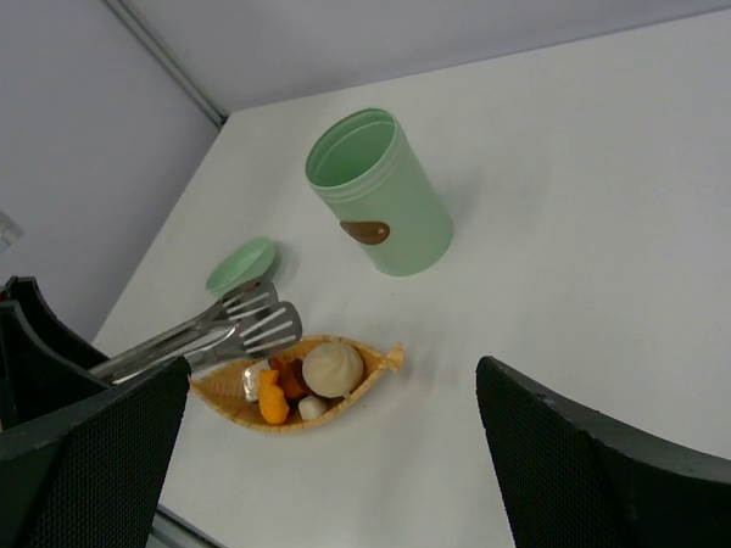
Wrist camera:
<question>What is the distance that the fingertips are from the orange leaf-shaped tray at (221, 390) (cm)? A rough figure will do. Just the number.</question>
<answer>44</answer>
